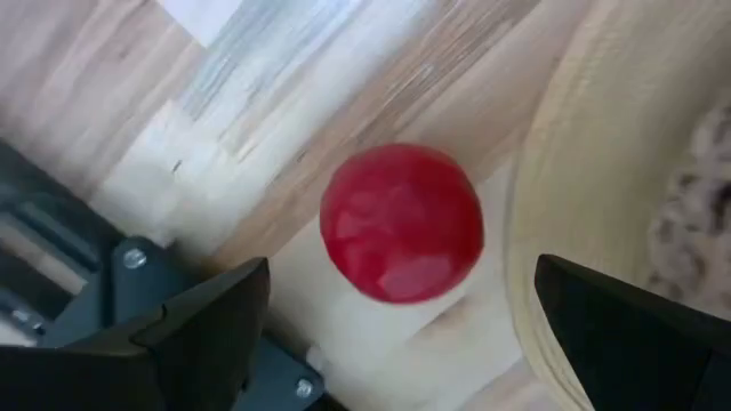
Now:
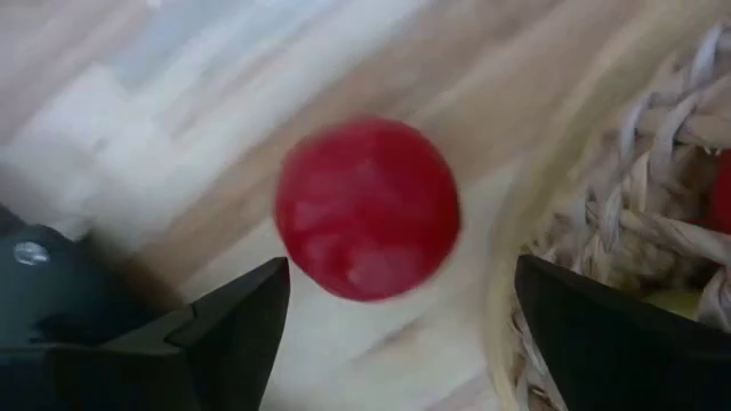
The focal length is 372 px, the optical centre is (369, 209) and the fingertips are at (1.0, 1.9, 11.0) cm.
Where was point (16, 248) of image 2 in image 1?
[125, 255]
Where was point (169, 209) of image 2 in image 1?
[235, 214]
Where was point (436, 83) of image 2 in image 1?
[444, 80]
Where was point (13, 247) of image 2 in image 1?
[122, 254]
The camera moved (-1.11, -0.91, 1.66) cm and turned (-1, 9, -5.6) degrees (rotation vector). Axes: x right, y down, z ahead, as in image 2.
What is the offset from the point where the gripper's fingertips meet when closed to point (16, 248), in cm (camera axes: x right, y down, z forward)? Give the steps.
Same point in image 1: (125, 255)
Lens distortion: small
With the camera's turn undone = (125, 255) rotated by (1, -9, 5.6) degrees = (28, 224)
Parallax in y = 224 - 248 = -24 px
Pixels from centre = 224 - 209 = 15 px
Depth = (focal length · move down - pixels from centre · move ahead) / parallax = (372 · (-0.91) - 15 · 1.66) / (-24) = (-338.52 - 24.9) / (-24) = -363.42 / (-24) = 15.1 cm
Right of the camera ≈ -14.5 cm
Down from the camera ≈ 1.6 cm
From the fingertips = (right, down, depth) - fingertips = (-14.5, 1.6, 15.1) - (1.0, 1.9, 11.0) = (-15.5, -0.3, 4.1) cm
Would the fingertips close on that exact spot? no
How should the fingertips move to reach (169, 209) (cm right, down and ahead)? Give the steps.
Same point in image 1: (235, 214)
Lens distortion: small
With the camera's turn undone = (235, 214) rotated by (1, -9, 5.6) degrees = (165, 191)
Parallax in y = 191 - 209 = -18 px
Pixels from centre = 191 - 209 = -18 px
Depth = (focal length · move down - pixels from centre · move ahead) / parallax = (372 · (-0.91) - (-18) · 1.66) / (-18) = (-338.52 - (-29.88)) / (-18) = -308.64 / (-18) = 17.1 cm
Right of the camera = (x - centre x) · depth / focal length = (169 - 369) · 17.1 / 372 = -9.2 cm
Down from the camera = (y - centre y) · depth / focal length = (209 - 209) · 17.1 / 372 = 0.0 cm
From the fingertips = (right, down, depth) - fingertips = (-9.2, 0.0, 17.1) - (1.0, 1.9, 11.0) = (-10.2, -1.9, 6.1) cm
Would the fingertips close on that exact spot? no
